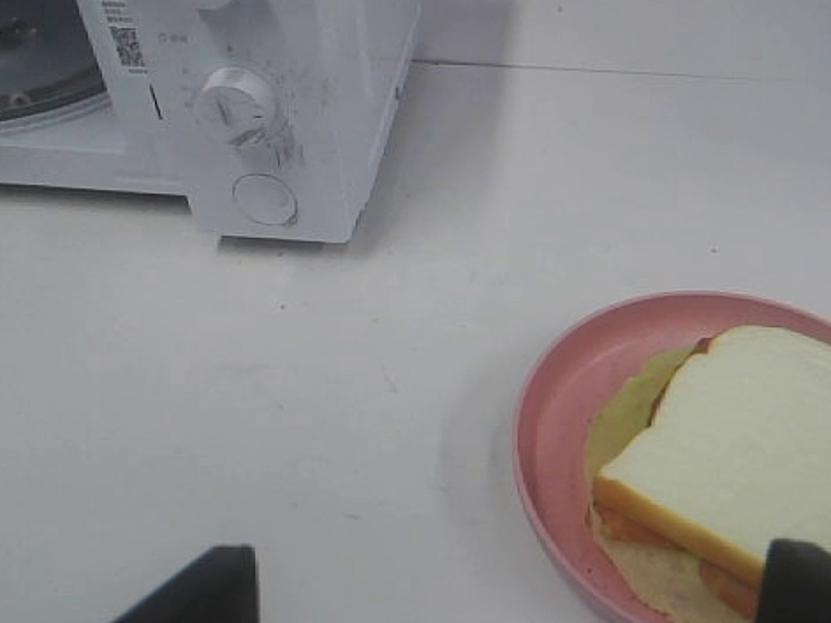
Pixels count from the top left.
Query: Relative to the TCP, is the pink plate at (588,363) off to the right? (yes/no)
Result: Yes.
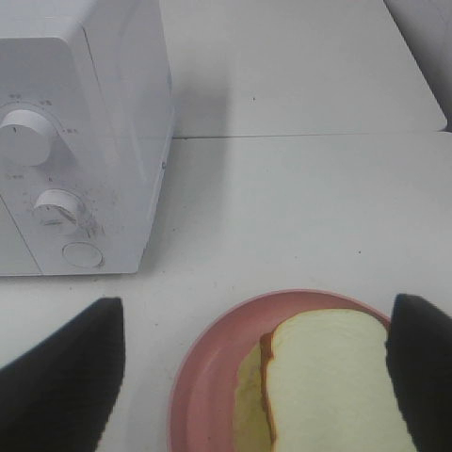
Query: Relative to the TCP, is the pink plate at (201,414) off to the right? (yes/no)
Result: No.
